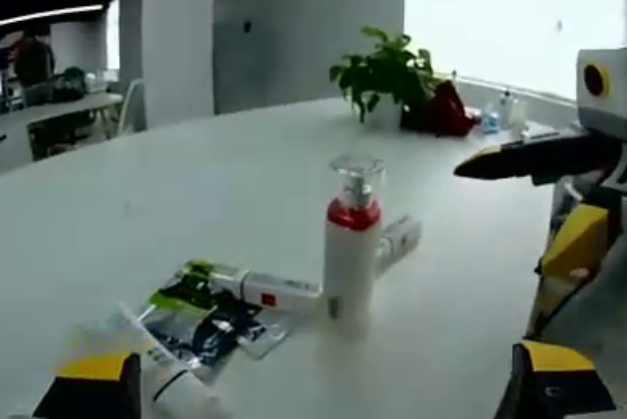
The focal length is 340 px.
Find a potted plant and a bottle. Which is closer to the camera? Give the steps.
Potted plant: pixel (395, 77), depth ≈ 103.3 cm
Bottle: pixel (352, 212), depth ≈ 26.3 cm
Compare the depths: 26.3 < 103.3
Closer: bottle
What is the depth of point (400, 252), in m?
0.427
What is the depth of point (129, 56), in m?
2.495
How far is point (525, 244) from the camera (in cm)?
45.8
